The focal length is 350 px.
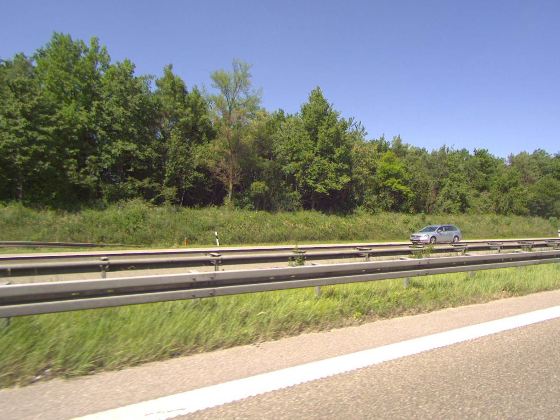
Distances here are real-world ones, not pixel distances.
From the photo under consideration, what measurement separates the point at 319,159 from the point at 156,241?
18.0 m

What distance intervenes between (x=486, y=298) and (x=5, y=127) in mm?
28517

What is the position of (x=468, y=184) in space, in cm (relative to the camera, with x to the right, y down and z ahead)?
(3104, -405, 5703)

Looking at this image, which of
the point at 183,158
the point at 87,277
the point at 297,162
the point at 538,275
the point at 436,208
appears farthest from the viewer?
the point at 436,208

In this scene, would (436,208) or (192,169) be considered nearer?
(192,169)

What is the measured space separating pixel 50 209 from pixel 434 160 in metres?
52.5

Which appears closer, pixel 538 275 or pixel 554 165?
pixel 538 275

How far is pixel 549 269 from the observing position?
772 cm

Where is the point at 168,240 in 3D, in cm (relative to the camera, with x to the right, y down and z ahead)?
(-805, 211, 2524)

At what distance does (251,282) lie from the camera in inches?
183

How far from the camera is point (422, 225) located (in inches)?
1575

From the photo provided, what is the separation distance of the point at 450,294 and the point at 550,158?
3589 inches

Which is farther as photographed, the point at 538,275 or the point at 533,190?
the point at 533,190

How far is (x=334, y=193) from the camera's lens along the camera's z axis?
42.2 m

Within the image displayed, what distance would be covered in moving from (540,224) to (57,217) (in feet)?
208

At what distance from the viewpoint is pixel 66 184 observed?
90.1 feet

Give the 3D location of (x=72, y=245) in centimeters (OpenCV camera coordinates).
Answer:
(-1205, 201, 2032)

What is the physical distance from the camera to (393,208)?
46.4 m

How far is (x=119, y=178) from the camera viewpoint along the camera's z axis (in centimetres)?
3047

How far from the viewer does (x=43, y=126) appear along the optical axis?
79.9ft

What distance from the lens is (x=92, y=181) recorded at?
90.5 feet

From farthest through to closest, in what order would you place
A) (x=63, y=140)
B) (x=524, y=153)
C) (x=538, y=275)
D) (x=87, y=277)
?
(x=524, y=153)
(x=63, y=140)
(x=87, y=277)
(x=538, y=275)

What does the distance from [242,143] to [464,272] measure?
28.1 m
